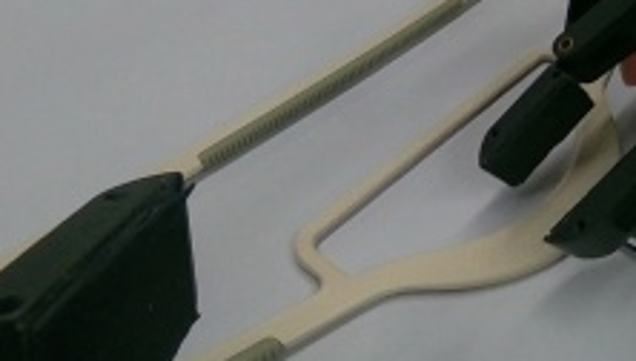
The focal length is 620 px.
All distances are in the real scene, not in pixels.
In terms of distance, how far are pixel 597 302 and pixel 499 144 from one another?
0.057 metres

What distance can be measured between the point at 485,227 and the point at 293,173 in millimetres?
70

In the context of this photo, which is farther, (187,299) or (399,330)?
(399,330)

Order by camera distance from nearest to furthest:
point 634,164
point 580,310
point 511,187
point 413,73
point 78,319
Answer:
point 78,319 → point 634,164 → point 580,310 → point 511,187 → point 413,73

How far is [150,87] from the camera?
10.29 inches

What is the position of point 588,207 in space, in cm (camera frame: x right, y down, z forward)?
(7.6, 0.8, 16.6)

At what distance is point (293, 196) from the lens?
219 millimetres

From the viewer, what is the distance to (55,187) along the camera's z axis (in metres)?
0.226

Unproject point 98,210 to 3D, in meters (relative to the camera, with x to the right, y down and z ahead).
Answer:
(-0.028, 0.004, 0.086)

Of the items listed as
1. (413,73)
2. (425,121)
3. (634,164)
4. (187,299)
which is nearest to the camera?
(187,299)

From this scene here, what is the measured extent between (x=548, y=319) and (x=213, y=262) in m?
0.105

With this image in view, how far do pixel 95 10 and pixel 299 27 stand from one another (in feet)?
0.310

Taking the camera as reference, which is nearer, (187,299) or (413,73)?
(187,299)

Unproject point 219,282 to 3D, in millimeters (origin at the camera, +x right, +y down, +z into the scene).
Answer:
(-29, 31, 197)

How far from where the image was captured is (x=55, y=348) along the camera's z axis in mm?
68

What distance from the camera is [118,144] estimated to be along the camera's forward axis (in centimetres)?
23.9

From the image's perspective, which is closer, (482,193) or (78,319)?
(78,319)

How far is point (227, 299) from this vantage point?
7.57 inches

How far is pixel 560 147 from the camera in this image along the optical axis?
0.228m

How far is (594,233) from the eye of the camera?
16.6cm

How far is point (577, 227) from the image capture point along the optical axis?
0.167 metres

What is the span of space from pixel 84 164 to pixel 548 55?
0.194 m

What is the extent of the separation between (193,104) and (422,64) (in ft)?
0.317
